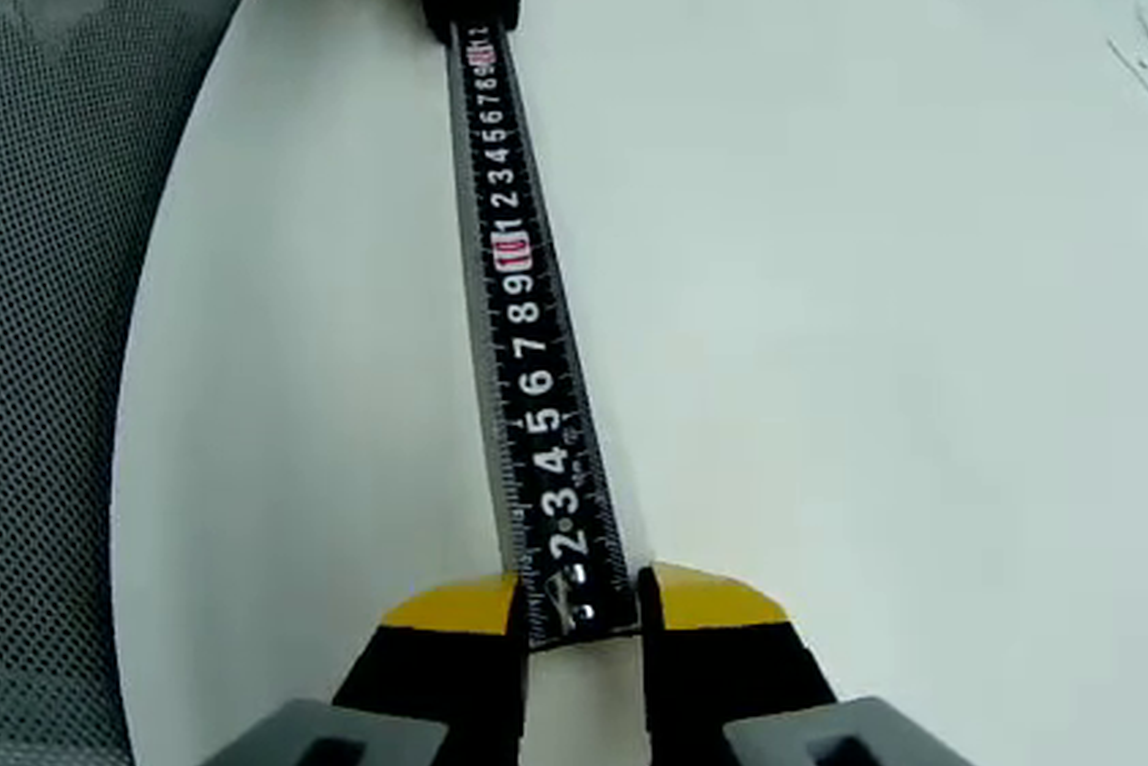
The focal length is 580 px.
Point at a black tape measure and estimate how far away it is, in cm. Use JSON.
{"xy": [541, 448], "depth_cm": 13.3}
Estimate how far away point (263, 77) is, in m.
0.237
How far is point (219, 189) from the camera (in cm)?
19.9
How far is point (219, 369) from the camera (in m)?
0.158
